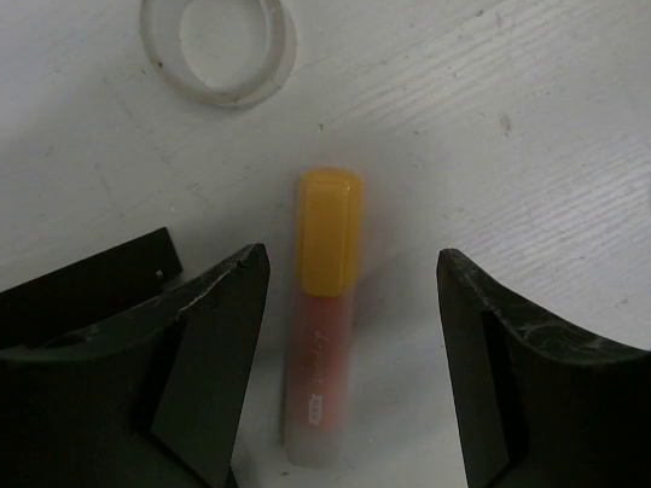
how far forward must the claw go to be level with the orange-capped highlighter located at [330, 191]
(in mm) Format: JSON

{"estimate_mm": 28}

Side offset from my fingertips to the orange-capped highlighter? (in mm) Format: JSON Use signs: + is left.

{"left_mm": 8}

